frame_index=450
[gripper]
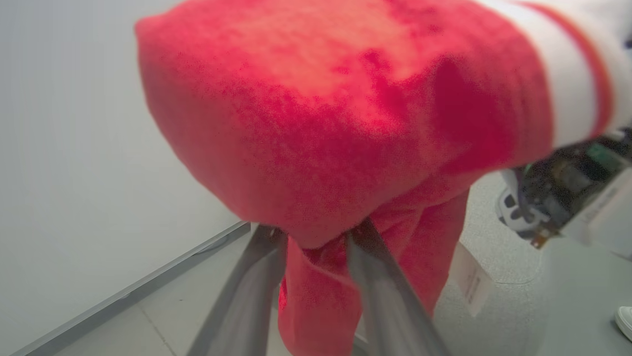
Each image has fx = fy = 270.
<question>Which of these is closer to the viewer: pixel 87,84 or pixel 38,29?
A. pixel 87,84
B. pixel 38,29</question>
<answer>B. pixel 38,29</answer>
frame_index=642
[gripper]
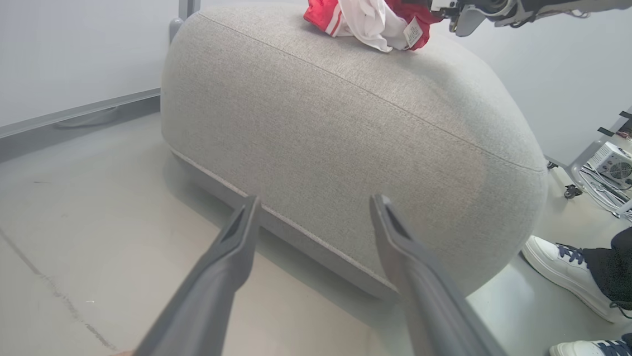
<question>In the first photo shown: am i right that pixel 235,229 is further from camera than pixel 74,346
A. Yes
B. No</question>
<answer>A. Yes</answer>
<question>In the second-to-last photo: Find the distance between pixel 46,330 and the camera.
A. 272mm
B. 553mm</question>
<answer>B. 553mm</answer>
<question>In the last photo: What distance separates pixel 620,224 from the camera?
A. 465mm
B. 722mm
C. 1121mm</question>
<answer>C. 1121mm</answer>
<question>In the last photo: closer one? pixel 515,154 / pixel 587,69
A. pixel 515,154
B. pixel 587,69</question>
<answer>A. pixel 515,154</answer>
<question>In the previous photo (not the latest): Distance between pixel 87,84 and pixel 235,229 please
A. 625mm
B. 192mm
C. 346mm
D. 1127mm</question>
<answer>A. 625mm</answer>
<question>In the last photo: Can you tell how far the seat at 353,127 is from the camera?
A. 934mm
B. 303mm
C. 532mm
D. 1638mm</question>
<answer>B. 303mm</answer>
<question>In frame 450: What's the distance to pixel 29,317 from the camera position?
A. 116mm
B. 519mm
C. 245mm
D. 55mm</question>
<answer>B. 519mm</answer>
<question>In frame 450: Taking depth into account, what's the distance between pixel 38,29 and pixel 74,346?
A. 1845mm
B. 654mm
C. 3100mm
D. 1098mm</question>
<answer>B. 654mm</answer>
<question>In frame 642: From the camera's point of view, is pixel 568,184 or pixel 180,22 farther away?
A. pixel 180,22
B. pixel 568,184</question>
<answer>B. pixel 568,184</answer>
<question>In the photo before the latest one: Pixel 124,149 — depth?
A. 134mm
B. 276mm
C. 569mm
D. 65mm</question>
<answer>C. 569mm</answer>
